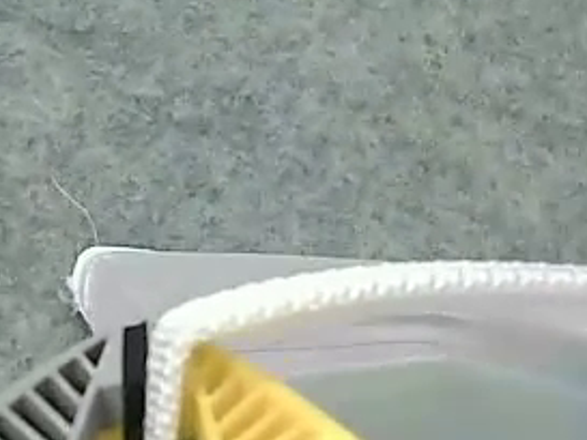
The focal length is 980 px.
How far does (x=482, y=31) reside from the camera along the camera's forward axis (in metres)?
0.375

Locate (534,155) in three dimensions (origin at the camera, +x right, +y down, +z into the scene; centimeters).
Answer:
(8.7, -2.4, 36.5)

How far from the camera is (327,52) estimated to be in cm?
35.5

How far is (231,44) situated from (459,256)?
109mm

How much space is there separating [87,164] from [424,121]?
4.83 inches

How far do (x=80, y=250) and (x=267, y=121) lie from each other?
3.17 inches

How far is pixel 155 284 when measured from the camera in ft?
1.018

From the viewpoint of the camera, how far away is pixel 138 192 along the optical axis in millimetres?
319

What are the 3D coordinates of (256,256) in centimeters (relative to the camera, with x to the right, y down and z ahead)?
(-1.2, 1.2, 32.3)

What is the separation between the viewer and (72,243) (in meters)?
0.308

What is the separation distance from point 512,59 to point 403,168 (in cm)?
6.6

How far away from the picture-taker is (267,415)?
0.380 ft

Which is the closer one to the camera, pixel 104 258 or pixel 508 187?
pixel 104 258

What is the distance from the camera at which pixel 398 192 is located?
0.345 metres

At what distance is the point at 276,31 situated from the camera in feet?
1.152

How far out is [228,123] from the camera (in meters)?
0.336

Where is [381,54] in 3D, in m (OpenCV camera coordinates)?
(0.032, -0.061, 0.360)

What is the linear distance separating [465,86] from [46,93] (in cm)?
15.3

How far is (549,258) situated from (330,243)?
7.9 cm
